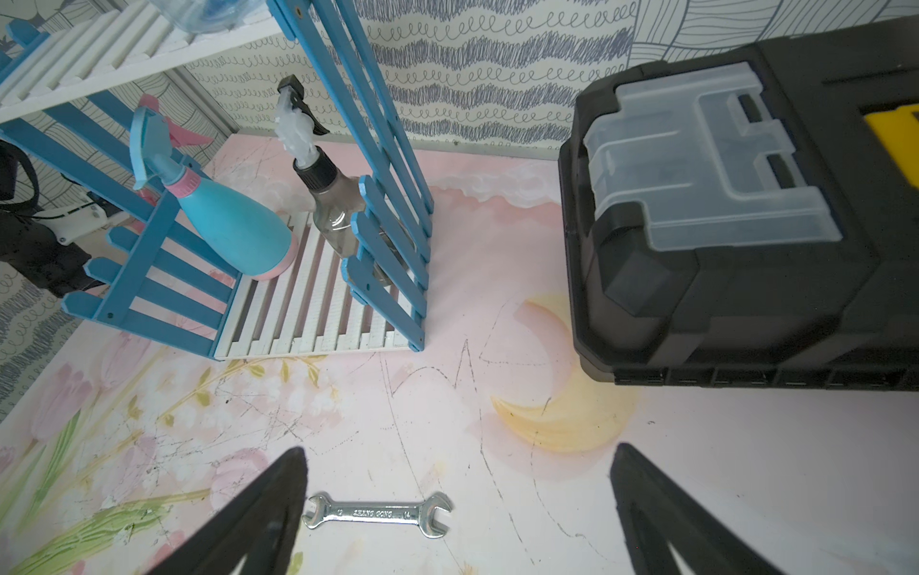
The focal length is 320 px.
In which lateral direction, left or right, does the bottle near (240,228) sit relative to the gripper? left
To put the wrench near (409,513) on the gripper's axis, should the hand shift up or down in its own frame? down
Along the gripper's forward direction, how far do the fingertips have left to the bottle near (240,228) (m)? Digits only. 0.309
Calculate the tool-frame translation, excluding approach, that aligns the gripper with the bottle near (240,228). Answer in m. 0.262 to the left, 0.033 down
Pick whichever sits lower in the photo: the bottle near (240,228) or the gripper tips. the gripper tips
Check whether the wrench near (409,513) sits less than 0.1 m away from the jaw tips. no
